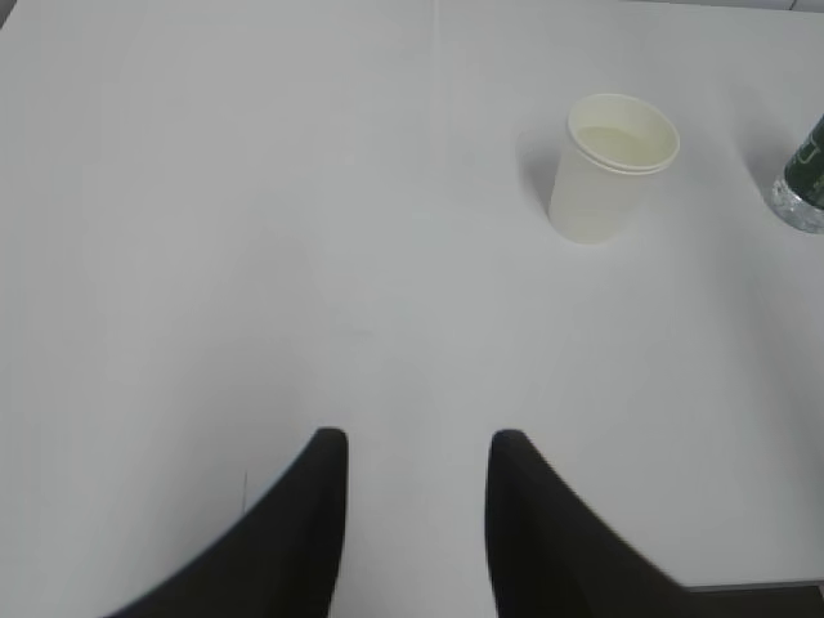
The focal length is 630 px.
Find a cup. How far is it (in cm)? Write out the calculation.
Location: (619, 142)
Endpoints: (600, 241), (631, 96)
Size in the image = √((631 − 600)² + (241 − 96)²) = 148 px
True size ≈ 10.0 cm
Distance = focal length × true size ÷ size in the image = 630 × 10.0 ÷ 148 = 42.6 cm
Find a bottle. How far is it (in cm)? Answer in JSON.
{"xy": [796, 202], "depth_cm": 47.7}
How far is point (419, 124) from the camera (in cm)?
52.4
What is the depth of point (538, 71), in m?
0.584
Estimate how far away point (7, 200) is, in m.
0.436
